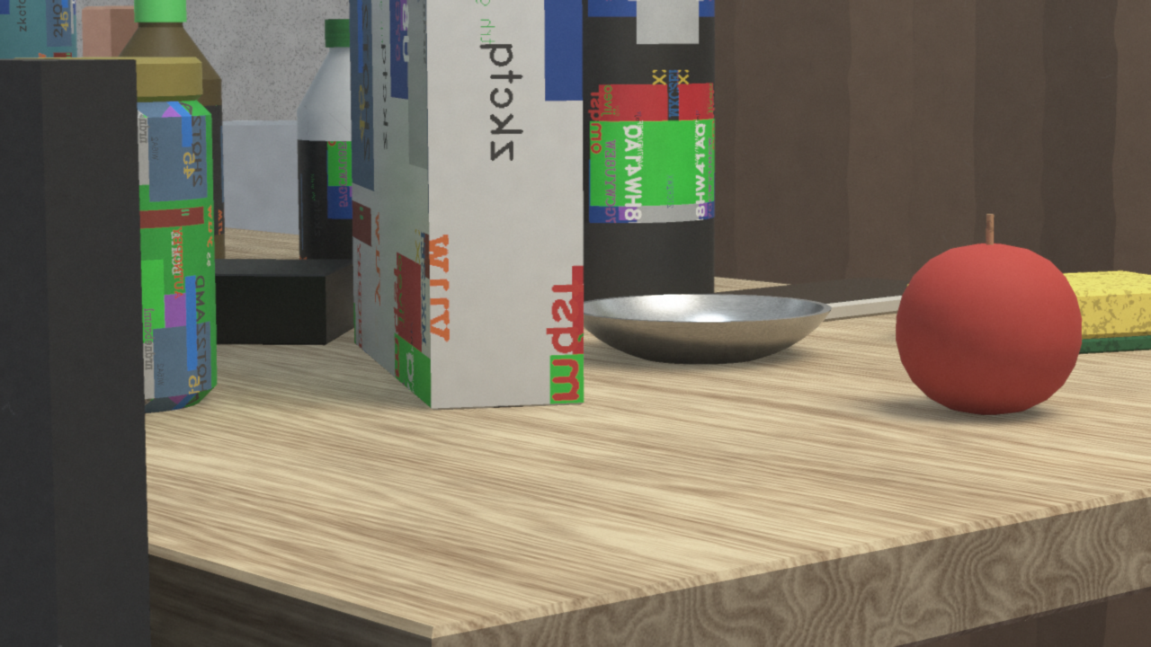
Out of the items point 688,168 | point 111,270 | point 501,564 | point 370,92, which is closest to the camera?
point 111,270

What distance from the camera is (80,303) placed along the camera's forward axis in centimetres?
46.8

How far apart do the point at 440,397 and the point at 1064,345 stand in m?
0.21

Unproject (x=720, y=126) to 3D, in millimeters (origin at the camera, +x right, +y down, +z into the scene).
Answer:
(171, -233, 2932)

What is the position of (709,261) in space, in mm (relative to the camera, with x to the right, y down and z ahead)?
(66, -30, 1217)

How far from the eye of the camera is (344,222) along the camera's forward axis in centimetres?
113.9

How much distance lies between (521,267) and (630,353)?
0.434 feet

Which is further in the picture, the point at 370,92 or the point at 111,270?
the point at 370,92

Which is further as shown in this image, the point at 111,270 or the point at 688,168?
the point at 688,168

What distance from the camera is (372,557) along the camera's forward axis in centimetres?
61.7

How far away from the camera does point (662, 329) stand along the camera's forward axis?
952mm

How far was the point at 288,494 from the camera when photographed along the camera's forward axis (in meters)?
0.70

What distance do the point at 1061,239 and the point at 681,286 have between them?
1432 mm

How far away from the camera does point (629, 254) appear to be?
3.899 feet

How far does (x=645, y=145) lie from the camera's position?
1.18m

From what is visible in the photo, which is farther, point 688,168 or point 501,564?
point 688,168

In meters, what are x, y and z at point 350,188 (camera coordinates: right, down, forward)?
(-0.103, -0.062, 1.137)

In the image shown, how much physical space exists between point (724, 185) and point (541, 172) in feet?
6.85

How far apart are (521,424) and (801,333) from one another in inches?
7.22

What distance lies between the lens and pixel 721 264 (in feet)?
9.68

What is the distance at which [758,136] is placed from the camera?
288.5 centimetres

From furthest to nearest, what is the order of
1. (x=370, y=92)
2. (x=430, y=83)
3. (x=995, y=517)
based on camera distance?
(x=370, y=92) > (x=430, y=83) > (x=995, y=517)

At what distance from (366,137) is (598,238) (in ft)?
0.72
